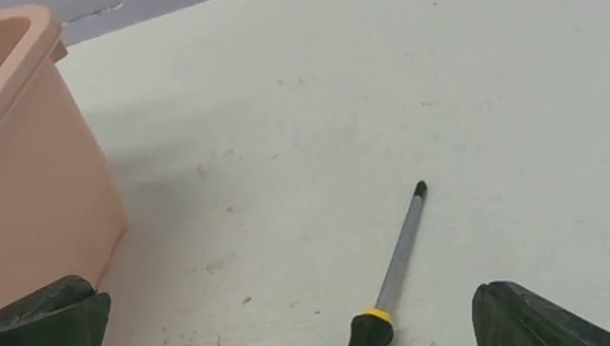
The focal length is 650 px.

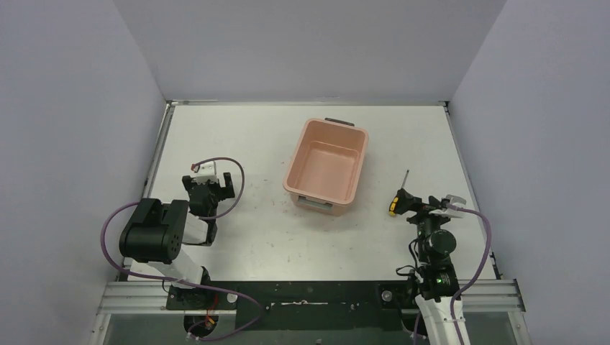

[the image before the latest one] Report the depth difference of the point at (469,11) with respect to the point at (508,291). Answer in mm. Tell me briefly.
by 357 mm
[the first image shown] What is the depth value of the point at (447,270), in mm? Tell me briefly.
Roughly 328 mm.
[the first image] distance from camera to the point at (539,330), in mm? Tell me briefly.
Roughly 113 mm from the viewpoint.
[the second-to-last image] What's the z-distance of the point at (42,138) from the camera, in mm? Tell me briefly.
Looks like 331 mm.
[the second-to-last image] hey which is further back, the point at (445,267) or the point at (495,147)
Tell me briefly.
The point at (495,147) is the farther one.
